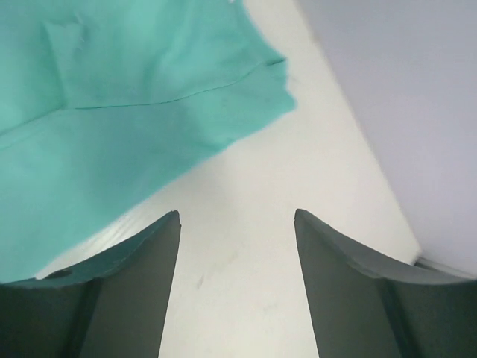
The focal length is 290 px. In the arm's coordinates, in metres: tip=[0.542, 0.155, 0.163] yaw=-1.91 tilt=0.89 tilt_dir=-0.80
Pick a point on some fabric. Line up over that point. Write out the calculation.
Fabric: pixel (123, 92)
Going straight down, the gripper lands at: (168, 180)
Error right in the image ≈ -0.038 m
Error up in the image ≈ 0.077 m
Image right, in the arm's axes = (cos(yaw), sin(yaw)) = (cos(-1.91), sin(-1.91)) = (-0.333, -0.943)
Image up, in the arm's axes = (-sin(yaw), cos(yaw)) = (0.943, -0.333)
Move = error right × image right + error up × image up = -0.038 × (-0.333, -0.943) + 0.077 × (0.943, -0.333) = (0.085, 0.010) m
Target = tip + move = (0.542, 0.155) + (0.085, 0.010) = (0.627, 0.165) m
Distance to move = √(0.085² + 0.010²) = 0.086 m
Already lined up (within 0.02 m)? 0.086 ≥ 0.02, so no
